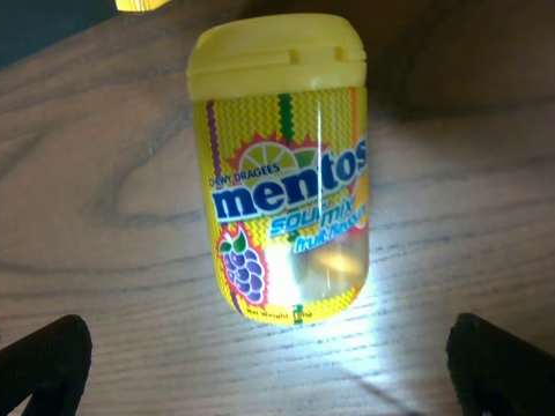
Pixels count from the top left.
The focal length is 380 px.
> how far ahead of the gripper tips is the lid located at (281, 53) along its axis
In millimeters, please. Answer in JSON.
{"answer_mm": 35}
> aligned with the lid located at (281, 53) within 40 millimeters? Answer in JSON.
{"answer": false}
